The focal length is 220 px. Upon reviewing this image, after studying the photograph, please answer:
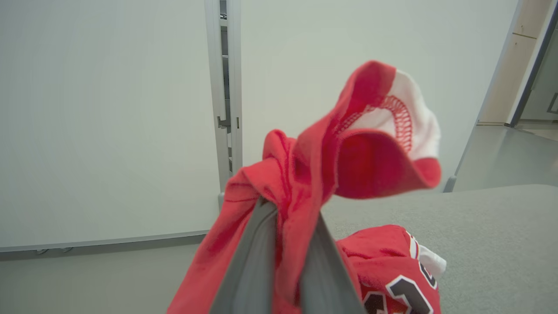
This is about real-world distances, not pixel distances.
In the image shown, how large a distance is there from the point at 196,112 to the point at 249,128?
165 mm

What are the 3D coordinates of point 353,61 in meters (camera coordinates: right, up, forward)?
(0.238, 0.297, 0.670)

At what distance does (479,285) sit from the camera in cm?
28.9

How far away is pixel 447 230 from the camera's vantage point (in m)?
0.393

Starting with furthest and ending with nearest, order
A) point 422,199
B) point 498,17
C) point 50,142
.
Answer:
point 498,17
point 50,142
point 422,199

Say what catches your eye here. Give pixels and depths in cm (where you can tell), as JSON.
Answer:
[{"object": "seat", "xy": [488, 226], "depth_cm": 40.1}, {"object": "black-and-white number", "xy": [411, 291]}]

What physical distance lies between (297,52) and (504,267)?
25.38 inches

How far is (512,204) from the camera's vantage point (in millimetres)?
467

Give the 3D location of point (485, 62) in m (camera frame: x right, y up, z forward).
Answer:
(0.787, 0.353, 0.775)

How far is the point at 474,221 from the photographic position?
41.4 cm

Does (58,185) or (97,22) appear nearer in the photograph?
(97,22)

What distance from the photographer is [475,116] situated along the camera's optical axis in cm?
86.3

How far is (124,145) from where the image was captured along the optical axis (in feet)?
2.067

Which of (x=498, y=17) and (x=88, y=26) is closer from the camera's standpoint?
(x=88, y=26)

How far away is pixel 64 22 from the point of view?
483 millimetres

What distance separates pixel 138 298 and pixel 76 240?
35.7 centimetres

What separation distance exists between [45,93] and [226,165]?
1.702ft

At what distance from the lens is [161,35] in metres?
0.542
